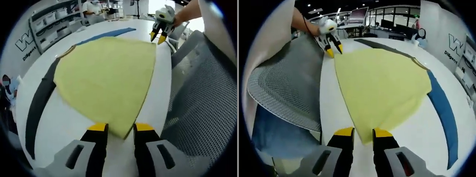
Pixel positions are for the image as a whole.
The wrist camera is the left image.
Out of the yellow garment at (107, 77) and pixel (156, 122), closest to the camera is pixel (156, 122).
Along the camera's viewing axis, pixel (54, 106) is 14.7cm out.
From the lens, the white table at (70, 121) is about 12.7cm away.
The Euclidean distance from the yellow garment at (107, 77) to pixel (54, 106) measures 16.4cm.
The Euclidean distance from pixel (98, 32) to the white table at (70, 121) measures 61.7cm.
